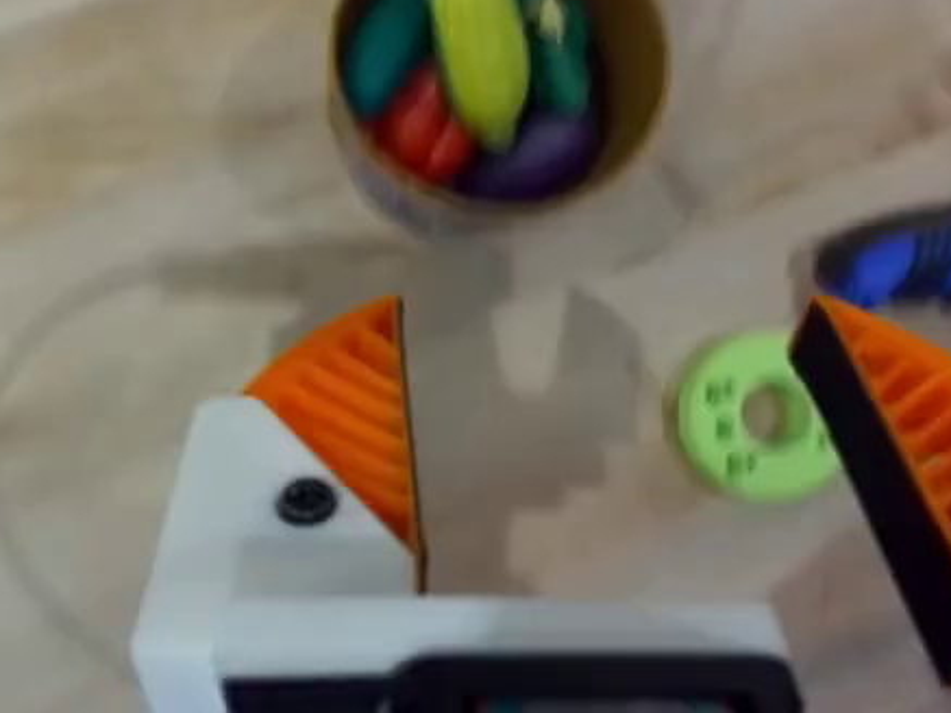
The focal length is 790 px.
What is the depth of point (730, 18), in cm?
45.9
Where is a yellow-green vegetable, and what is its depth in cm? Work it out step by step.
Location: (484, 42)
Edge pixels: (441, 47), (522, 31)
Apparent size = sqrt((522 - 441)^2 + (47 - 31)^2) = 83 px
True size ≈ 3.4 cm
Distance = focal length * true size / apparent size = 790 * 3.4 / 83 = 32.4 cm
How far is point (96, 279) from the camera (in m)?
0.40
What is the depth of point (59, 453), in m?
0.39
